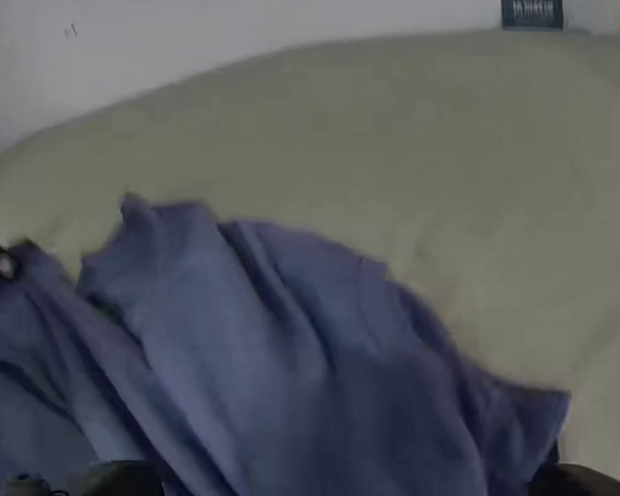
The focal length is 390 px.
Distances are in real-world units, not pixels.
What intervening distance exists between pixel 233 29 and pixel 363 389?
102.5cm

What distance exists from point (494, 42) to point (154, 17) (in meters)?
0.872

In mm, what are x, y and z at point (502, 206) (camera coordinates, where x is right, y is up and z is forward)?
(161, 38, 300)

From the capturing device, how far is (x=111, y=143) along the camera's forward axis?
681 mm

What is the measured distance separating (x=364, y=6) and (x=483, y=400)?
0.986 m

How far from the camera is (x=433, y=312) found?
228 millimetres

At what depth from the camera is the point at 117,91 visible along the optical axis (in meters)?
1.074

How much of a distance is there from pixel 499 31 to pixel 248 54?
64.6cm

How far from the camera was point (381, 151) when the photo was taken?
406 mm

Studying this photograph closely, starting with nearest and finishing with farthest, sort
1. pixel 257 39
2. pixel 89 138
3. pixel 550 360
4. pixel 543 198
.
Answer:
1. pixel 550 360
2. pixel 543 198
3. pixel 89 138
4. pixel 257 39

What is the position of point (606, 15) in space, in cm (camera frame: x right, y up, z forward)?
(78.9, 68.0, 73.8)

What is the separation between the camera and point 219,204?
40.2 cm

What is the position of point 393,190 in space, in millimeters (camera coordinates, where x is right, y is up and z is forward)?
(76, 54, 348)

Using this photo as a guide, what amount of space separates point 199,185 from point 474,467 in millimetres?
400

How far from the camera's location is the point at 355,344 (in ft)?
0.725

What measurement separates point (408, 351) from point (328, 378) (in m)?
0.048

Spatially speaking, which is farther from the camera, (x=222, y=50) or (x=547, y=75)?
(x=222, y=50)

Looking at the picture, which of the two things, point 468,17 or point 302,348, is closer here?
point 302,348

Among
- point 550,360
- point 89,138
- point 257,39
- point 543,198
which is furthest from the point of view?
point 257,39

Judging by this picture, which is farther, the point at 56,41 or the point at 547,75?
the point at 56,41

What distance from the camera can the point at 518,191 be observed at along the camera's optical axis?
309 millimetres

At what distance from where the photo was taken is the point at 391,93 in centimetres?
52.7

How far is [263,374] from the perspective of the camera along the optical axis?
0.709ft
